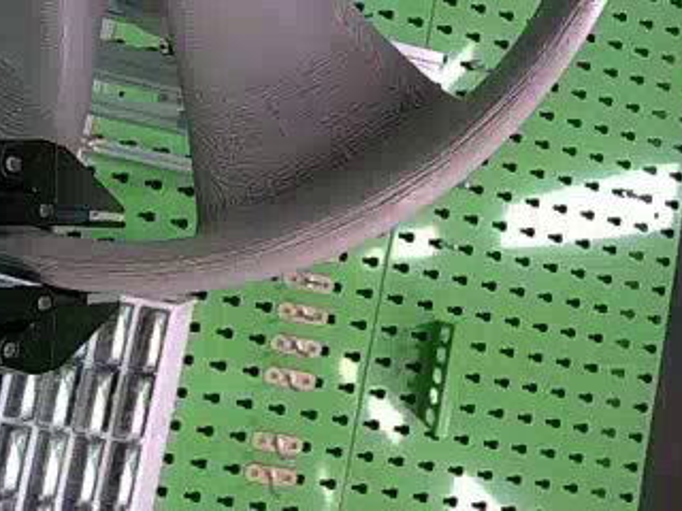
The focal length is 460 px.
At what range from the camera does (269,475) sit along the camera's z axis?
64.1 cm

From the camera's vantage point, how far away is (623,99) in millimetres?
772

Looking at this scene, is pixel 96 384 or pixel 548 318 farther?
pixel 548 318

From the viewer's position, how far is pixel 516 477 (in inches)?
28.15

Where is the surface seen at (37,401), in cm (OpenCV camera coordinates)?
(-32.7, 15.7, 46.6)

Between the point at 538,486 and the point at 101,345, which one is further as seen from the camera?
the point at 538,486

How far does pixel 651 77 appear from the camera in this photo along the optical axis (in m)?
0.783

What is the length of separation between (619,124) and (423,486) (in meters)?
0.646

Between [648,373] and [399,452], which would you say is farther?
[648,373]

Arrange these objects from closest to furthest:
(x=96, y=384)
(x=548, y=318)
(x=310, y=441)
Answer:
1. (x=96, y=384)
2. (x=310, y=441)
3. (x=548, y=318)

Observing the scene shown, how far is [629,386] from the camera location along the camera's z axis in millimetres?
749

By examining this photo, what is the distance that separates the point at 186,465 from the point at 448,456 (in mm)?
381

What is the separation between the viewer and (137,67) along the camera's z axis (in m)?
0.309

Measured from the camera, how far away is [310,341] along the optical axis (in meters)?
0.655

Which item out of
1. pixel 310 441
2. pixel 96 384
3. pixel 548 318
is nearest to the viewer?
pixel 96 384

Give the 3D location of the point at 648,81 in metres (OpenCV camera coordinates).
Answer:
(0.498, -0.283, 0.782)

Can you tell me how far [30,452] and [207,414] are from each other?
22.1cm

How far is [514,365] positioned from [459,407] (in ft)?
0.351

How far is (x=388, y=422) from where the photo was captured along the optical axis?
673mm

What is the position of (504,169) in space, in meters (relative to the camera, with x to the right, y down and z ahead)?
(0.249, -0.133, 0.728)

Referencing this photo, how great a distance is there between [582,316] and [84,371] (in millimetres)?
704

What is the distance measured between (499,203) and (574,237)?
0.133 metres

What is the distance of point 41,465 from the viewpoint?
47.1cm
